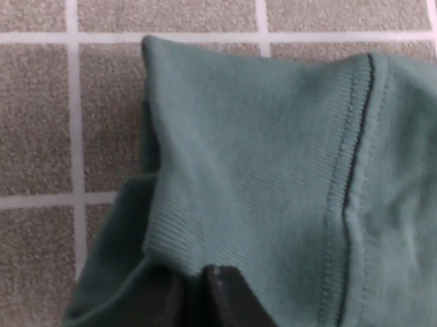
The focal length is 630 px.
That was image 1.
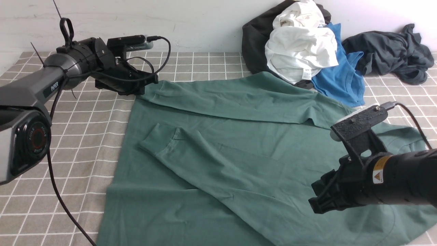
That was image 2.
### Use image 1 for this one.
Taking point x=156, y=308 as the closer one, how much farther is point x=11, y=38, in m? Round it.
0.04 metres

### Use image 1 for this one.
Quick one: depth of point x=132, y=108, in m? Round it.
0.14 metres

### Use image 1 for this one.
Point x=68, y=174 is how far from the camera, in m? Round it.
0.14 metres

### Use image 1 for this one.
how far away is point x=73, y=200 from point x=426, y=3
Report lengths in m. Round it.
0.10 metres

